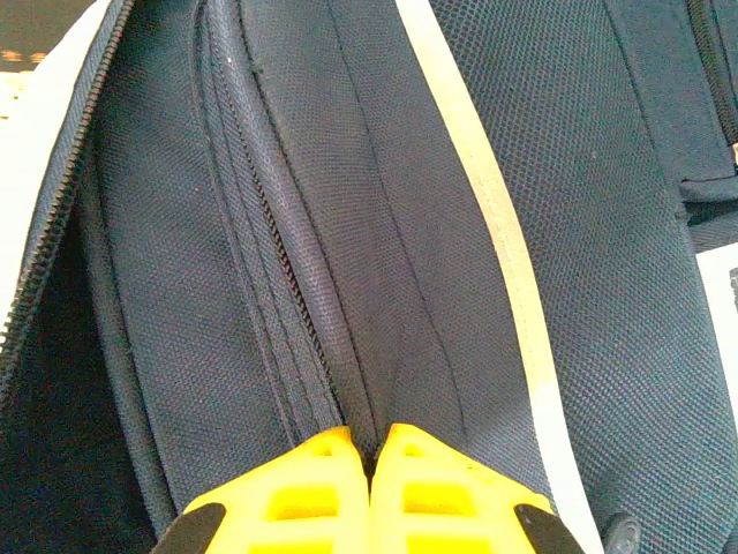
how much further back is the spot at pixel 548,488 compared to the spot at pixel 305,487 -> Roughly 0.062 m.
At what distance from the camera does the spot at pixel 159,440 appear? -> Roughly 0.104 m.
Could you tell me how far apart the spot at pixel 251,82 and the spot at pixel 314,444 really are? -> Roughly 0.072 m.
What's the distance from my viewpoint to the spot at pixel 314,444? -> Roughly 0.082 m.
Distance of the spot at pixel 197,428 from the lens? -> Roughly 0.105 m.
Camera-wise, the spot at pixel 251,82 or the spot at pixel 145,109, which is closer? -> The spot at pixel 251,82.
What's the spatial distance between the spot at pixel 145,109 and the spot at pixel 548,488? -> Roughly 0.152 m.
